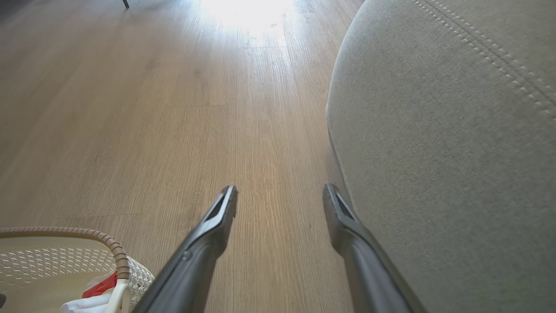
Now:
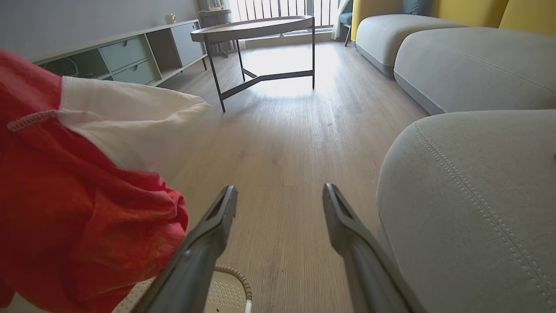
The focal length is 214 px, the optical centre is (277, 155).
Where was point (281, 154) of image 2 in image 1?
[207, 63]
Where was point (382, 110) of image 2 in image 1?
[338, 9]
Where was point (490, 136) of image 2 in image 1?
out of view
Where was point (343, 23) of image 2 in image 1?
out of view
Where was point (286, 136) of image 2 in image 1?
[215, 39]
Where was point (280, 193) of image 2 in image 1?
[204, 114]
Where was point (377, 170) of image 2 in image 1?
[328, 81]
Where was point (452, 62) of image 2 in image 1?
out of view
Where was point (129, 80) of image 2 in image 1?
out of view
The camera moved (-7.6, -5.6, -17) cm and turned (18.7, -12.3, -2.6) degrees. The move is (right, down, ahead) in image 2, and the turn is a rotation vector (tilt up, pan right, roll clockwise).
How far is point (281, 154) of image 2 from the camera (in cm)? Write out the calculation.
Same point in image 1: (207, 63)
Lens distortion: small
Corrected for the turn = (207, 63) rotated by (-18.7, 12.3, 2.6) degrees = (261, 138)
Parallax in x = 261 - 281 = -20 px
Pixels from centre = 261 - 277 = -16 px
Depth = (focal length * move right - pixels from centre * move ahead) / parallax = (214 * (-7.6) - (-16) * (-17)) / (-20) = (-1626.4 - 272) / (-20) = -1898.4 / (-20) = 94.9 cm
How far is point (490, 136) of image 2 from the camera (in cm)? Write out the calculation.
Same point in image 1: out of view, so can't triangulate
Estimated depth: about 30.6 cm
